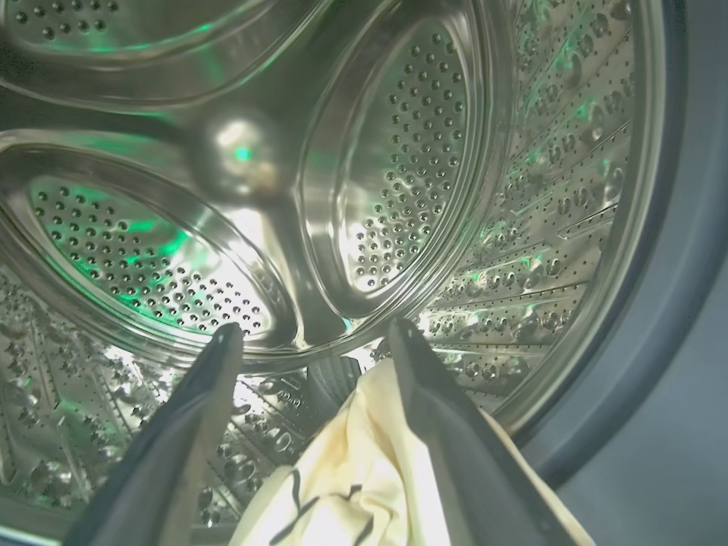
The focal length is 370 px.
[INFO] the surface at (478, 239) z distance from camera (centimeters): 37
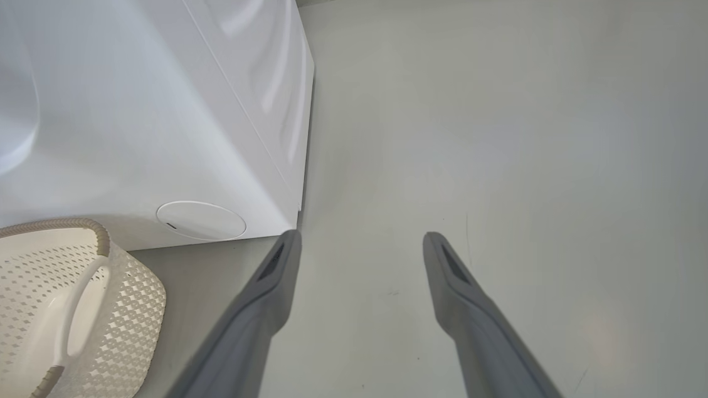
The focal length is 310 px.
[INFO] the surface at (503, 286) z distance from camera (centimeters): 36
